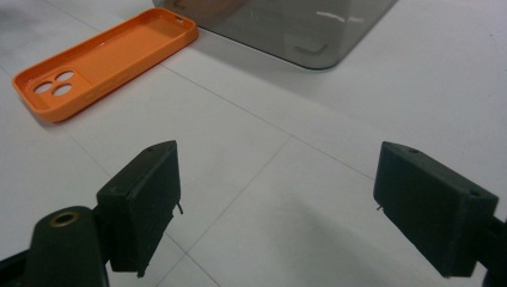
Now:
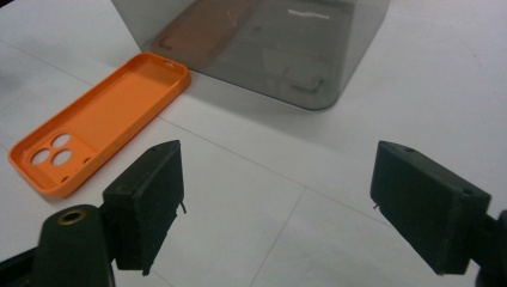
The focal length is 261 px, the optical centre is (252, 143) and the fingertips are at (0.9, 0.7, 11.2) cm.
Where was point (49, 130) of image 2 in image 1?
[55, 66]
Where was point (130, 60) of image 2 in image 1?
[142, 13]
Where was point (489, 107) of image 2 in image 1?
[498, 82]
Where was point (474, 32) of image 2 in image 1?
[494, 15]
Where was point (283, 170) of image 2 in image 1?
[274, 120]
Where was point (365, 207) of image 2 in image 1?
[350, 160]
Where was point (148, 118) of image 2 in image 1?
[150, 64]
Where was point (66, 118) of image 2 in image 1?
[72, 58]
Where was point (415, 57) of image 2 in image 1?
[427, 33]
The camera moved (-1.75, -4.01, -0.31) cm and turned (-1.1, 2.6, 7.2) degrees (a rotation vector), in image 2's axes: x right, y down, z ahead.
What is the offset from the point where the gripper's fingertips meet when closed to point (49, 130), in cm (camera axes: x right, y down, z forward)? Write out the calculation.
Same point in image 1: (55, 66)
Lens distortion: small
Corrected for the turn = (55, 66) rotated by (1.1, -2.6, -7.2) degrees = (26, 85)
Parallax in y = 85 − 130 = -45 px
Pixels from centre = 85 − 143 = -58 px
Depth = (focal length × move down − pixels from centre × move ahead) / parallax = (261 × (-4.01) − (-58) × (-0.31)) / (-45) = (-1046.61 − 17.98) / (-45) = -1064.59 / (-45) = 23.7 cm
Right of the camera ≈ -18.7 cm
Down from the camera ≈ -1.1 cm
From the fingertips = (right, down, depth) − fingertips = (-18.7, -1.1, 23.7) − (0.9, 0.7, 11.2) = (-19.6, -1.8, 12.5) cm
Between the fingers? no
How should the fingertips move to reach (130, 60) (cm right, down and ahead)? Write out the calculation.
Same point in image 1: (142, 13)
Lens distortion: small
Corrected for the turn = (142, 13) rotated by (1.1, -2.6, -7.2) degrees = (110, 20)
Parallax in y = 20 − 60 = -40 px
Pixels from centre = 20 − 143 = -123 px
Depth = (focal length × move down − pixels from centre × move ahead) / parallax = (261 × (-4.01) − (-123) × (-0.31)) / (-40) = (-1046.61 − 38.13) / (-40) = -1084.74 / (-40) = 27.1 cm
Right of the camera = (x − centre x) × depth / focal length = (130 − 252) × 27.1 / 261 = -12.7 cm
Down from the camera = (y − centre y) × depth / focal length = (60 − 143) × 27.1 / 261 = -8.6 cm
From the fingertips = (right, down, depth) − fingertips = (-12.7, -8.6, 27.1) − (0.9, 0.7, 11.2) = (-13.6, -9.3, 15.9) cm
Between the fingers? no
